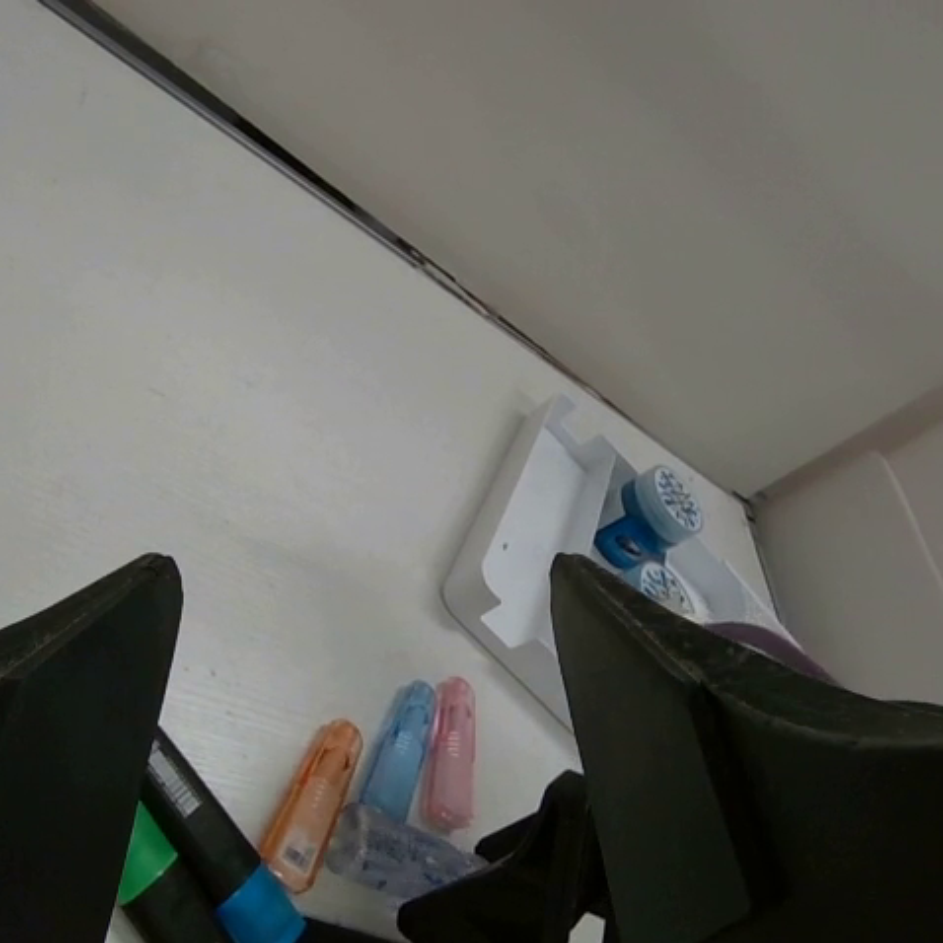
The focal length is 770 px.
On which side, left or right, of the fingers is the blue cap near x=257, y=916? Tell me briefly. From what I can see, left.
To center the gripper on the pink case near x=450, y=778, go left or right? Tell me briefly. The answer is right.
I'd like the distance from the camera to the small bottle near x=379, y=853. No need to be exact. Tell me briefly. Approximately 36 centimeters.
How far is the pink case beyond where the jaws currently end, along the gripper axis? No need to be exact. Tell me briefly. 5 centimeters or so.
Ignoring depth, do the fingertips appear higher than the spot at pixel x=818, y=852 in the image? Yes.
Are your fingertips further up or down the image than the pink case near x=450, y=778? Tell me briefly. The fingertips are further up in the image.
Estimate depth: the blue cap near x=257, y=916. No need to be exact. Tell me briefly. It's 30 centimeters away.
